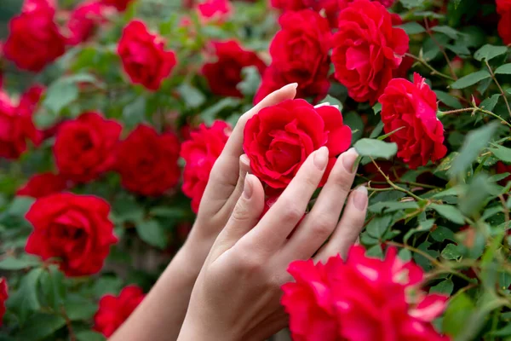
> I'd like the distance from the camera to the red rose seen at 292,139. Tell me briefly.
Somewhere near 21 inches.
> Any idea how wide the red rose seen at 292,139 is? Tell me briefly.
Maybe 3 inches.
